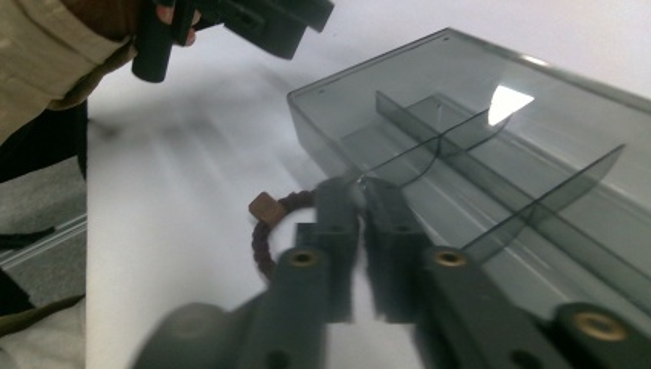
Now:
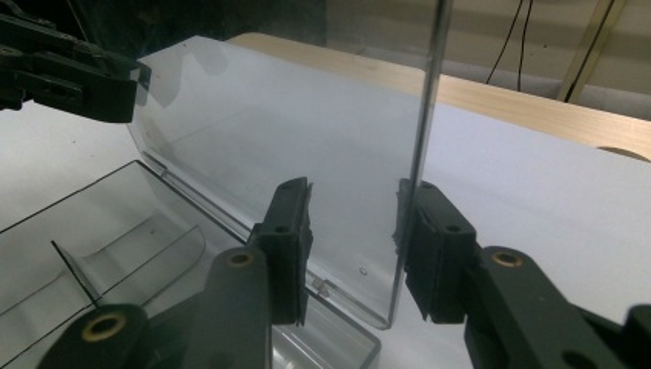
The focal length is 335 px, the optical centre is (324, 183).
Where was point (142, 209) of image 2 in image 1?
[431, 85]
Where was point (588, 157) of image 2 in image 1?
out of view
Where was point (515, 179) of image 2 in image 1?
out of view
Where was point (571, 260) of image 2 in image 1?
out of view
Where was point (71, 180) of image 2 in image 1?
[344, 62]
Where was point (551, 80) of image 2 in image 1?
out of view
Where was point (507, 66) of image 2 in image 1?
out of view
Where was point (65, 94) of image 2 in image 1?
moved
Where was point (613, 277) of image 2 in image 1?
out of view
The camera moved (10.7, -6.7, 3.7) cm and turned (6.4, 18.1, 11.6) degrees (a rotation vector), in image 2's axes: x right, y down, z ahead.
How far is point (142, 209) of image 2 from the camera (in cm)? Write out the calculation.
In image 1: (431, 85)
Lens distortion: small
With the camera's turn undone = (431, 85) rotated by (-6.4, -18.1, -11.6) degrees = (304, 120)
Parallax in x = 304 − 142 = 162 px
Pixels from centre = 304 − 324 = -20 px
Depth = (focal length × move right − pixels from centre × move ahead) / parallax = (335 × 10.7 − (-20) × 3.7) / 162 = (3584.5 − (-74)) / 162 = 3658.5 / 162 = 22.6 cm
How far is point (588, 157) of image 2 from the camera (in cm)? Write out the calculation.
In image 1: out of view, so can't triangulate
Estimated depth ≈ 24.2 cm
